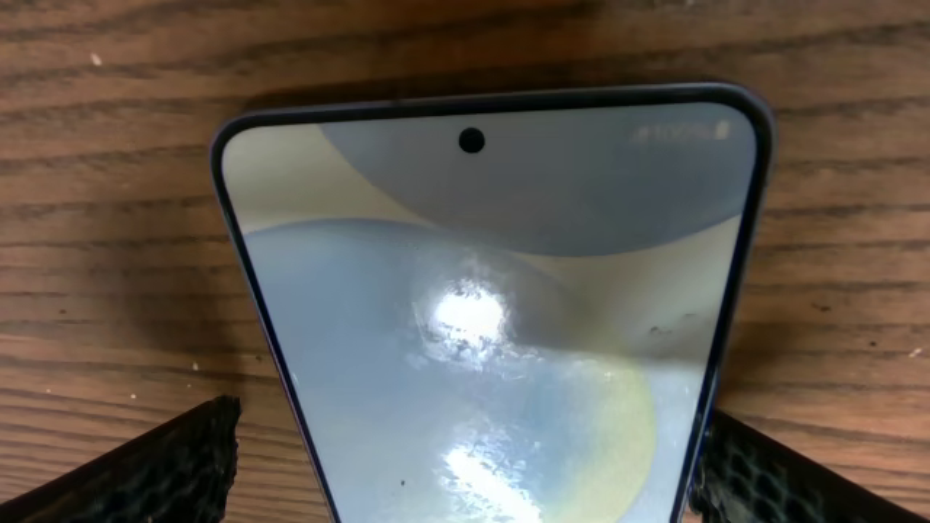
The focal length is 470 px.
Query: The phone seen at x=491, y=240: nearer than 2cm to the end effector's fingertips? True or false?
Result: False
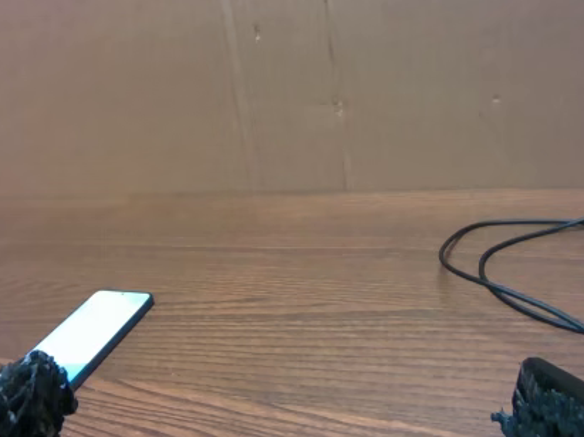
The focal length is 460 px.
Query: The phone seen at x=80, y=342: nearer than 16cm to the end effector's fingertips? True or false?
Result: False
